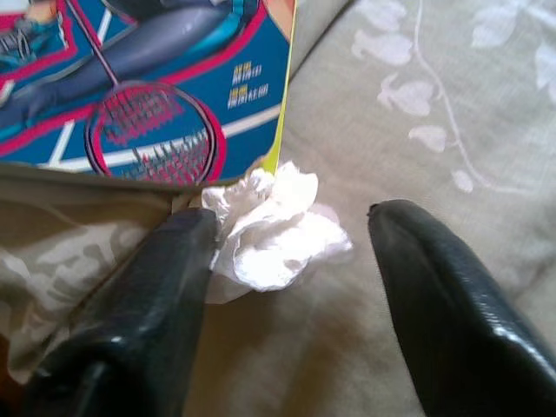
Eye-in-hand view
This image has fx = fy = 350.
Question: Distance of the spot at pixel (176, 39) relative to the colourful comic book near (148, 77)?
Answer: Estimated: 19 millimeters.

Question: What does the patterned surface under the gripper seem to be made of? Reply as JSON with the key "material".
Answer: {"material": "fabric"}

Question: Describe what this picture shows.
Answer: Two dark gripper fingers are positioned on either side of a crumpled white piece of tissue or paper on a beige leaf-patterned cloth, next to a colourful illustrated cover.

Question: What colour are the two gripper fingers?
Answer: Black

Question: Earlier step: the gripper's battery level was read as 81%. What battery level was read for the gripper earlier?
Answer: 81%

